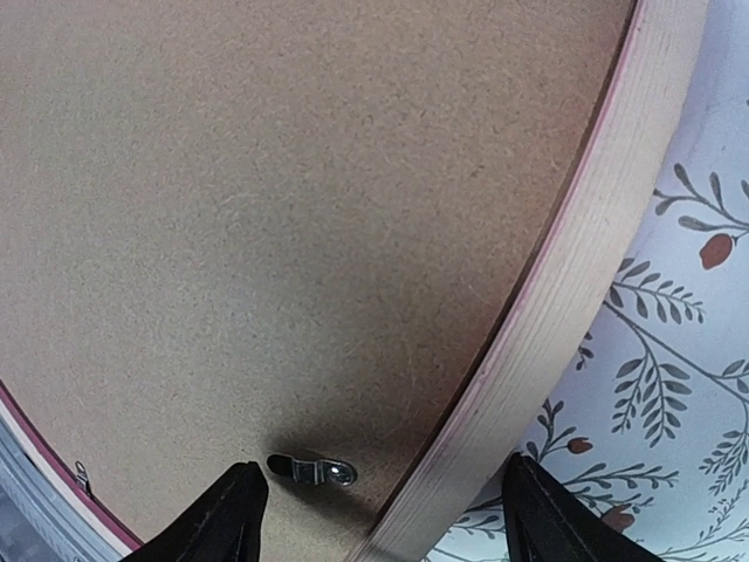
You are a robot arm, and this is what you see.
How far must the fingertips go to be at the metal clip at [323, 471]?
Looks like 0.017 meters.
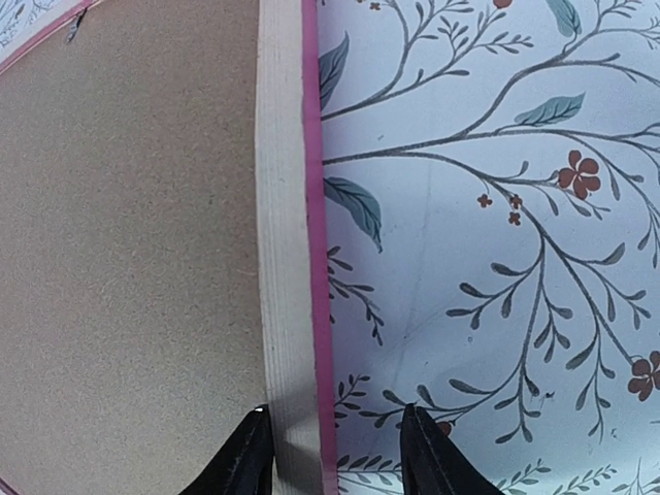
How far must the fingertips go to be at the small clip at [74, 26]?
Looks like 0.238 meters.
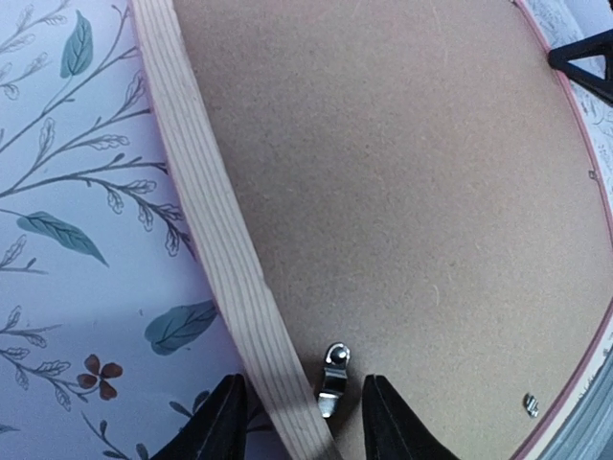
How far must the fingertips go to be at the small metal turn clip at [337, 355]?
Looks like 0.016 meters.
